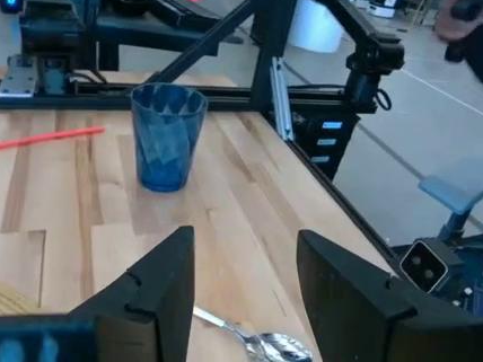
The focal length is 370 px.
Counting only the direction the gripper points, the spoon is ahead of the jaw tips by 13.8 cm.
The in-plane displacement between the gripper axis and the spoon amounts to 4.0 cm right and 18.1 cm down.
